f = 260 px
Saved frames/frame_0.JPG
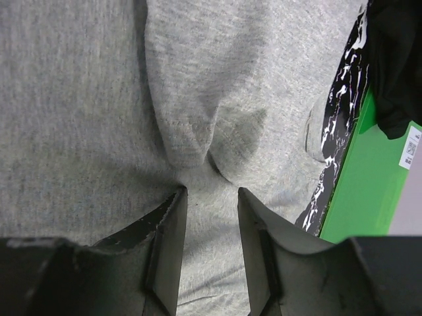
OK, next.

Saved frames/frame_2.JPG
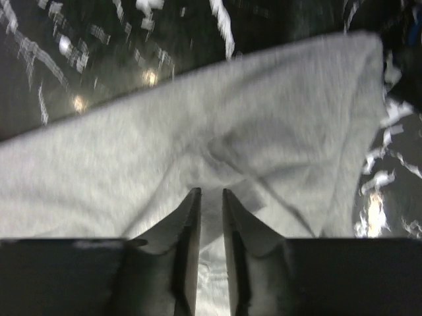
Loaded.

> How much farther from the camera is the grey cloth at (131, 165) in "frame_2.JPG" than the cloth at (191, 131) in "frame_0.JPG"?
2.3 in
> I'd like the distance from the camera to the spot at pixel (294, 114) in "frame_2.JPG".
approximately 6.1 in
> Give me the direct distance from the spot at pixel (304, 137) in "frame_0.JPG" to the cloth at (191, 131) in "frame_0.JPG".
approximately 5.8 in
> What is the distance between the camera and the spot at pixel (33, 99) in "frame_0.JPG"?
approximately 3.7 in
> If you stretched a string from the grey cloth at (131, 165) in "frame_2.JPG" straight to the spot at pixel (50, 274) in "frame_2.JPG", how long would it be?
approximately 6.3 in
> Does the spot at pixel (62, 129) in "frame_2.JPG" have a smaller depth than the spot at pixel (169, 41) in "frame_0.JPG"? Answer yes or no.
no
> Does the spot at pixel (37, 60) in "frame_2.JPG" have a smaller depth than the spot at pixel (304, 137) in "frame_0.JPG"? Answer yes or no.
yes
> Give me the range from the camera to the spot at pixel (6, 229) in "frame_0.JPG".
approximately 3.9 in
